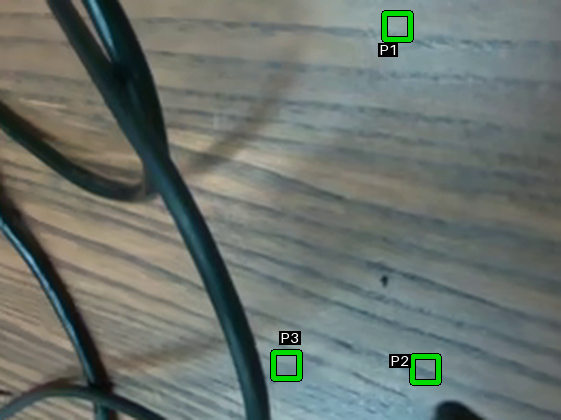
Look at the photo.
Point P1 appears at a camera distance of 15 centimetres.
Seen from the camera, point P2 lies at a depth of 17 centimetres.
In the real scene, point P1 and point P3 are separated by 9 centimetres, point to point.
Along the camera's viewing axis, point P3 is 18 centimetres out.
